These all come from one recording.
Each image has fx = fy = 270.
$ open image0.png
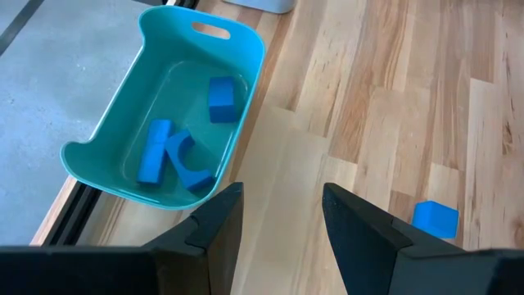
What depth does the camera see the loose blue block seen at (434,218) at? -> ~0.272 m.
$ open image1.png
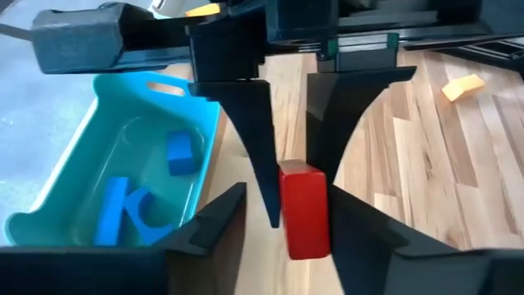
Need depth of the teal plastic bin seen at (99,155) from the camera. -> ~0.310 m.
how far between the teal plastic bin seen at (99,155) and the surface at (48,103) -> ~1.291 m.
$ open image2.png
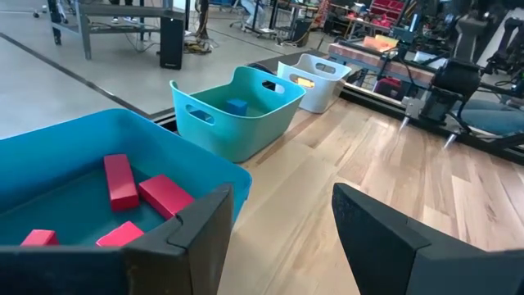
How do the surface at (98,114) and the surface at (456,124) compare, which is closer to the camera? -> The surface at (98,114).
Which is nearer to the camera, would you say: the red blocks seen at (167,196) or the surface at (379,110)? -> The red blocks seen at (167,196).
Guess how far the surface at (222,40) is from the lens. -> ~4.714 m.
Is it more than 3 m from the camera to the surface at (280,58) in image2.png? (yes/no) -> Yes.
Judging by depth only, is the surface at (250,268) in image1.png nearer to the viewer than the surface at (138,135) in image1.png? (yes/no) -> Yes.
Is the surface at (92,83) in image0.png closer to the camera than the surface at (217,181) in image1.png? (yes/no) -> No.
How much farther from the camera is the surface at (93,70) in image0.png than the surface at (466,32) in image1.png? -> 1.193 m.
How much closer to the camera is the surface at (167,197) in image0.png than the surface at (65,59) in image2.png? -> 2.463 m.
